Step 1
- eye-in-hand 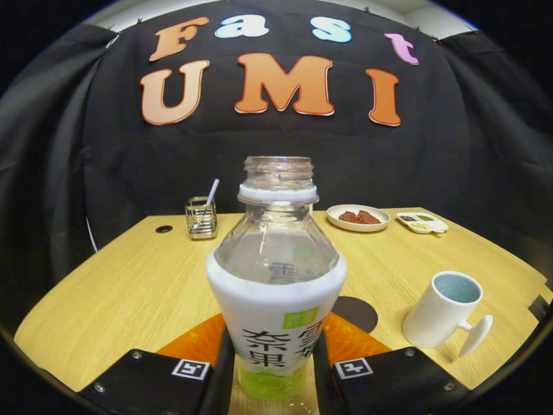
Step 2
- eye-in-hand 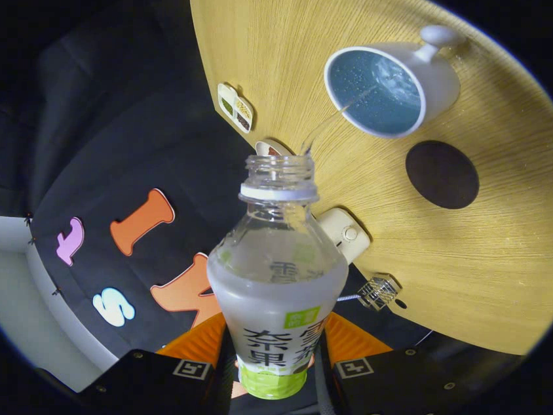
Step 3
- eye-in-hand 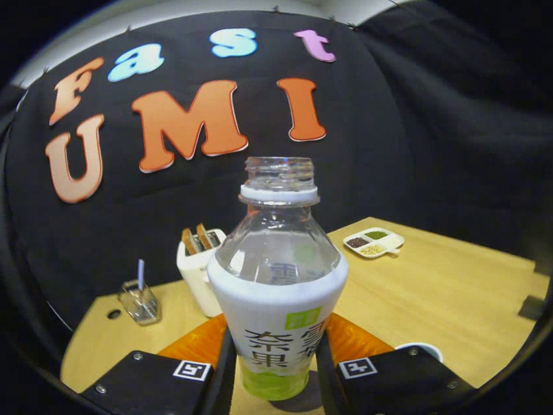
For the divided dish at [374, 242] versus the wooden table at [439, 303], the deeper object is the divided dish.
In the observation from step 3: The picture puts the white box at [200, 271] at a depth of 36.2 centimetres.
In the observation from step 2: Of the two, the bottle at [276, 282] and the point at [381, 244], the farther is the point at [381, 244].
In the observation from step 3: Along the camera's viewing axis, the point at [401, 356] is 6.1 centimetres out.
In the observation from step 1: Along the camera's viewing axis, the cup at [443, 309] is 15.2 centimetres out.
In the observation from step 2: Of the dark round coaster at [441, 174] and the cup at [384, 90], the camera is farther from the dark round coaster.
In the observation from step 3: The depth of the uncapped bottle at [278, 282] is 7.3 centimetres.
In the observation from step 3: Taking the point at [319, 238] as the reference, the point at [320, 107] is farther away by 66.7 centimetres.
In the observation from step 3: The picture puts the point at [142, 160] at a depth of 54.8 centimetres.
